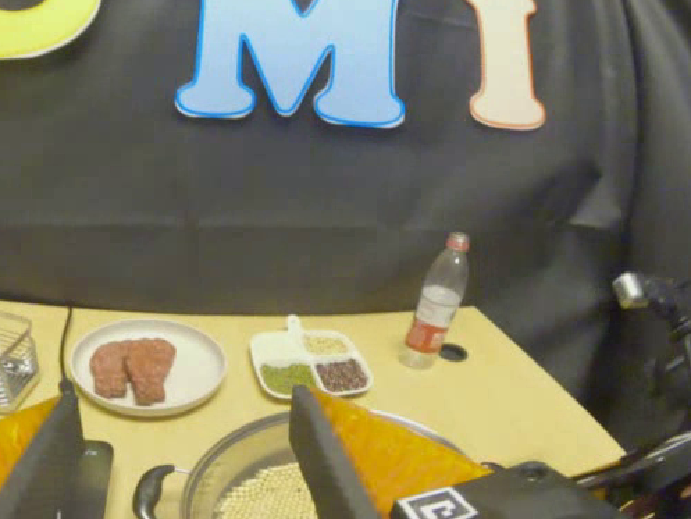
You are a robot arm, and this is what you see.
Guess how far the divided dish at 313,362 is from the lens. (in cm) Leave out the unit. 65.4
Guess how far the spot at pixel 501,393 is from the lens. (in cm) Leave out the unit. 65.5
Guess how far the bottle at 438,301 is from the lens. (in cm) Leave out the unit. 64.5
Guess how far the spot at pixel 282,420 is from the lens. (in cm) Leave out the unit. 43.4
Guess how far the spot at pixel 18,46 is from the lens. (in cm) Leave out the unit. 43.2
